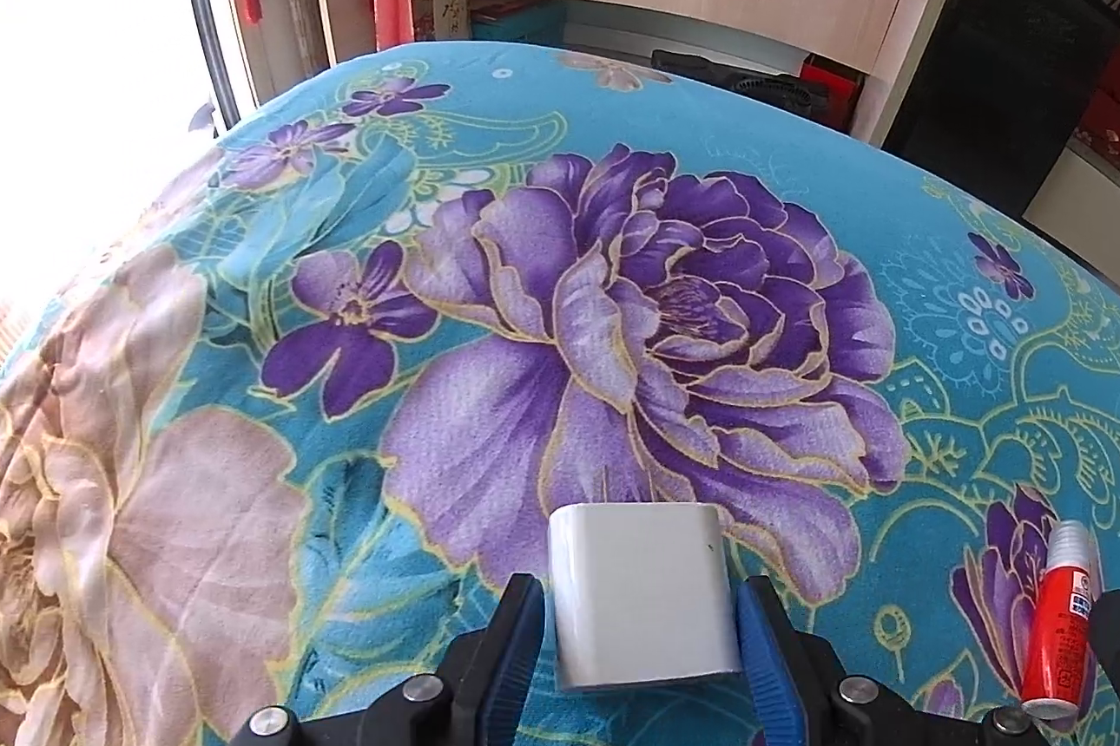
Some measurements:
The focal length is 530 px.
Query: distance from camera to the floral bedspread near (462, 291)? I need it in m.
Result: 0.178 m
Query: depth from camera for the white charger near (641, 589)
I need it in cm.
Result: 11.3 cm
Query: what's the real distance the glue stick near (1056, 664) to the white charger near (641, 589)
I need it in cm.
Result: 14.6 cm
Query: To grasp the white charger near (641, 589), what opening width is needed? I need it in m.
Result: 0.039 m
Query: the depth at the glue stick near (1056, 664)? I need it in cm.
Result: 12.6 cm
